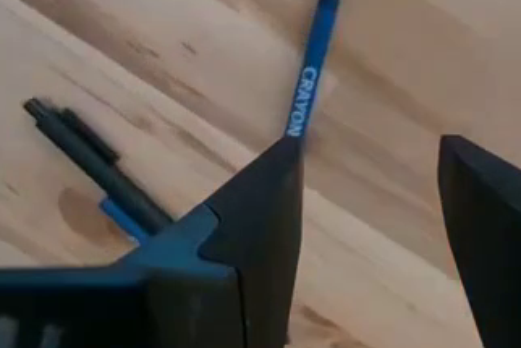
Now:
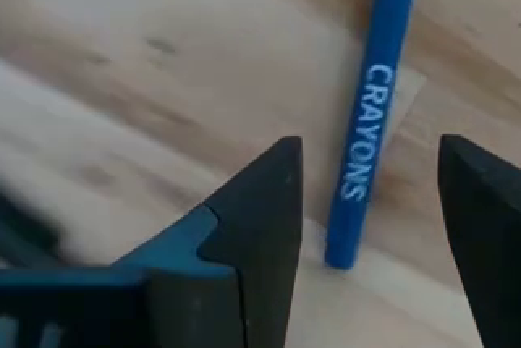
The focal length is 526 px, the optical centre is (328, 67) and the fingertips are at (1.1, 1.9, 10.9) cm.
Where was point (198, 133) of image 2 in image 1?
[203, 100]
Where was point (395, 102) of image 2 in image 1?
[318, 90]
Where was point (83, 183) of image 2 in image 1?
[135, 125]
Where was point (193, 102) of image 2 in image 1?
[203, 82]
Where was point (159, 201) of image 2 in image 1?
[177, 140]
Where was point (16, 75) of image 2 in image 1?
[105, 58]
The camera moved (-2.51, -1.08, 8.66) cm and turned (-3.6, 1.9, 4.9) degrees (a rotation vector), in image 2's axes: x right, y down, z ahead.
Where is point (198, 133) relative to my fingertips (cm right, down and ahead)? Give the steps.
Match in image 1: (203, 100)
Lens distortion: small
Without the rotation = (203, 100) rotated by (3.6, -1.9, -4.9) degrees = (187, 78)
Parallax in y = 78 - 133 = -55 px
Pixels from centre = 78 - 67 = 11 px
Depth = (focal length × move down - pixels from centre × move ahead) / parallax = (526 × (-1.08) - 11 × 8.66) / (-55) = (-568.08 - 95.26) / (-55) = -663.34 / (-55) = 12.1 cm
Right of the camera = (x - centre x) × depth / focal length = (198 - 328) × 12.1 / 526 = -3.0 cm
Down from the camera = (y - centre y) × depth / focal length = (133 - 67) × 12.1 / 526 = 1.5 cm
Offset = (right, down, depth) - fingertips = (-3.0, 1.5, 12.1) - (1.1, 1.9, 10.9) = (-4.1, -0.4, 1.2) cm
Is that point where the fingertips would close? maybe
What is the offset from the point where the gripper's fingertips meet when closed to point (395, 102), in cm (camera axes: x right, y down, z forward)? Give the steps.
Match in image 1: (318, 90)
Lens distortion: small
Without the rotation = (318, 90) rotated by (3.6, -1.9, -4.9) degrees = (301, 58)
Parallax in x = 301 - 395 = -94 px
Pixels from centre = 301 - 328 = -27 px
Depth = (focal length × move right - pixels from centre × move ahead) / parallax = (526 × (-2.51) - (-27) × 8.66) / (-94) = (-1320.26 - (-233.82)) / (-94) = -1086.44 / (-94) = 11.6 cm
Right of the camera = (x - centre x) × depth / focal length = (395 - 328) × 11.6 / 526 = 1.5 cm
Down from the camera = (y - centre y) × depth / focal length = (102 - 67) × 11.6 / 526 = 0.8 cm
Offset = (right, down, depth) - fingertips = (1.5, 0.8, 11.6) - (1.1, 1.9, 10.9) = (0.4, -1.1, 0.7) cm
Is that point where the fingertips would close? maybe
